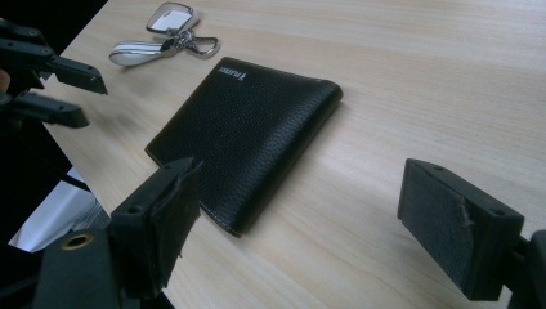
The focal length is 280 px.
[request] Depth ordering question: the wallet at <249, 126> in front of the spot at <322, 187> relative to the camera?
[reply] no
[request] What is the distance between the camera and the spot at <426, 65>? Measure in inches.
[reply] 6.1 in
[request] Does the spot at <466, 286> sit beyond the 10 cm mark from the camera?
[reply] no
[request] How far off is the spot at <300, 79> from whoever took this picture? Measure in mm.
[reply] 170 mm
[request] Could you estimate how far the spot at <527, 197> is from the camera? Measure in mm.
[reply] 109 mm
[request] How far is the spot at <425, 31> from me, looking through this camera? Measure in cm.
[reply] 16.4 cm
